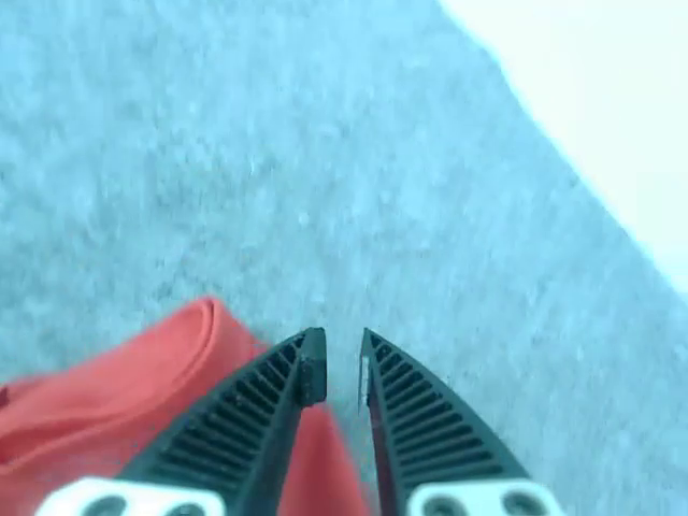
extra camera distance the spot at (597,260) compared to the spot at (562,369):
3.7 cm
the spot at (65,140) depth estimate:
18.6 cm
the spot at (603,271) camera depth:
26.1 cm
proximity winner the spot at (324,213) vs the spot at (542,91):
the spot at (324,213)
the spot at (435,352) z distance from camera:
20.6 cm
